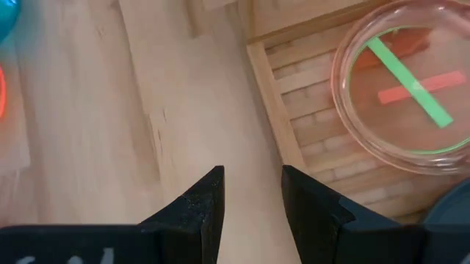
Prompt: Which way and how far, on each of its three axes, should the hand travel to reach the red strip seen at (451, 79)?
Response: Right: 18 cm, up: 3 cm, forward: 12 cm

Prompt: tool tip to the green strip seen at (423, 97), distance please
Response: Roughly 19 cm

